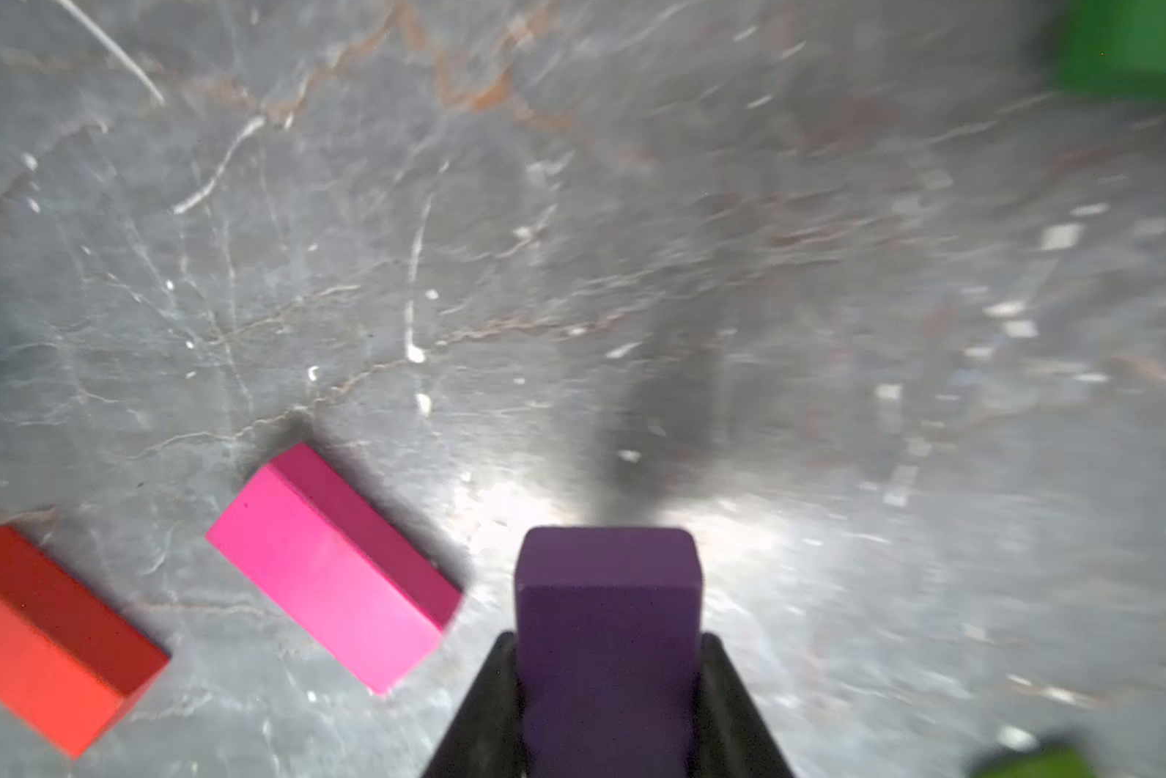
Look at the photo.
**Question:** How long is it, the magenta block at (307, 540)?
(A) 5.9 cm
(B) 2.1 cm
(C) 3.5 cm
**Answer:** (A)

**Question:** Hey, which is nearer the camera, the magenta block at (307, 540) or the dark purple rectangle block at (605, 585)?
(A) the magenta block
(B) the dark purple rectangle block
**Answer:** (B)

